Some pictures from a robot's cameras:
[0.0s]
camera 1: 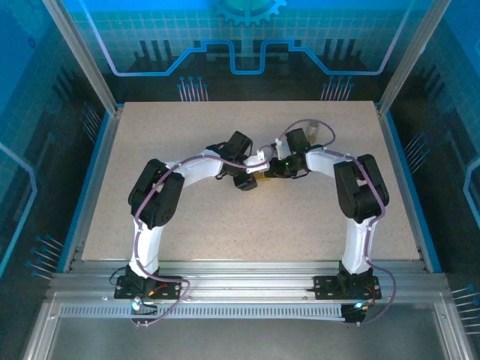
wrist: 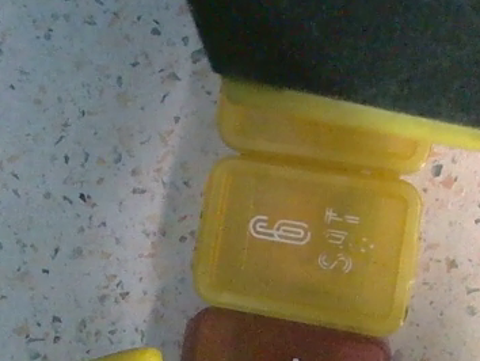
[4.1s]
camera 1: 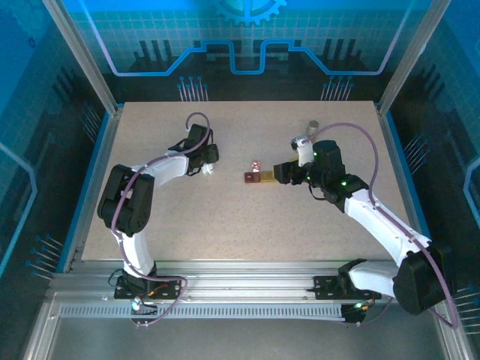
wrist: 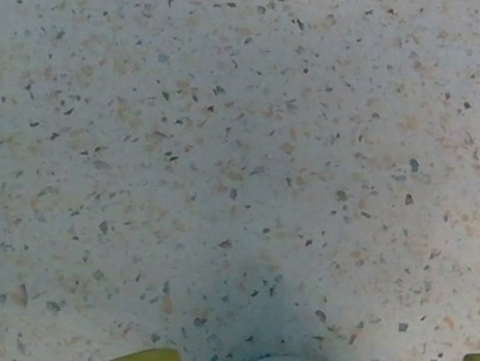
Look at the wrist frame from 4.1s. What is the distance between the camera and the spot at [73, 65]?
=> roughly 175mm
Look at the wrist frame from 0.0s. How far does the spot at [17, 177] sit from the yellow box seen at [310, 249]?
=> roughly 82mm
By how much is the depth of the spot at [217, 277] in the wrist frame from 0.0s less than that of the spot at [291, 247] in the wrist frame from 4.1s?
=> 62mm
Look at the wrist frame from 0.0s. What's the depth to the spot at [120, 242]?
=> roughly 132mm
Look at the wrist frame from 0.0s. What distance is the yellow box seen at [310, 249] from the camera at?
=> roughly 95mm
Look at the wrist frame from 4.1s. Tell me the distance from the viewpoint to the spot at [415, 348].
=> roughly 155mm
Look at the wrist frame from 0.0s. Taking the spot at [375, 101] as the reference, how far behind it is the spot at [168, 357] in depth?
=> roughly 69mm
